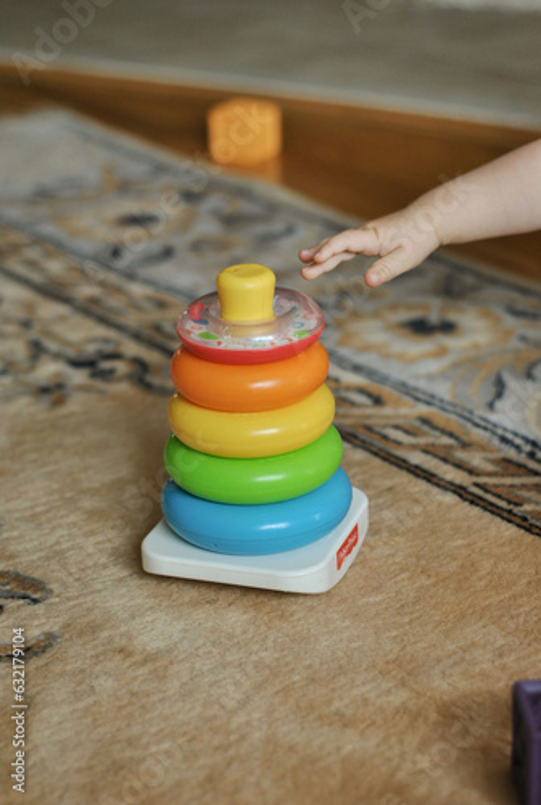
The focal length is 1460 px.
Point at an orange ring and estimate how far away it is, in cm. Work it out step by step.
Position in the image: (248, 380)
Endpoints: (174, 383), (326, 377)
Span in the image = sqrt((326 - 174)^2 + (383 - 377)^2) = 152 px
Physical span: about 9.3 cm
Distance = focal length * physical span / span in the image = 1460 * 9.3 / 152 = 89.3 cm
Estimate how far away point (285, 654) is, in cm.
87.1
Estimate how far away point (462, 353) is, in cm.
121.5
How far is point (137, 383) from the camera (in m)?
1.188
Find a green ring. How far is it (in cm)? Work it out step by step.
Position in the image: (255, 472)
Endpoints: (171, 477), (338, 464)
Span in the image = sqrt((338 - 171)^2 + (477 - 464)^2) = 168 px
Physical span: about 10.4 cm
Distance = focal length * physical span / span in the image = 1460 * 10.4 / 168 = 90.4 cm
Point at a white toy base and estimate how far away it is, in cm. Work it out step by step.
Position in the image: (264, 567)
Endpoints: (144, 565), (358, 551)
Span in the image = sqrt((358 - 144)^2 + (565 - 551)^2) = 214 px
Physical span: about 13.4 cm
Distance = focal length * physical span / span in the image = 1460 * 13.4 / 214 = 91.4 cm
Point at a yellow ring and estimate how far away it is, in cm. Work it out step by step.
Position in the image: (251, 427)
Endpoints: (173, 432), (332, 419)
Span in the image = sqrt((332 - 173)^2 + (432 - 419)^2) = 160 px
Physical span: about 9.9 cm
Distance = focal length * physical span / span in the image = 1460 * 9.9 / 160 = 90.3 cm
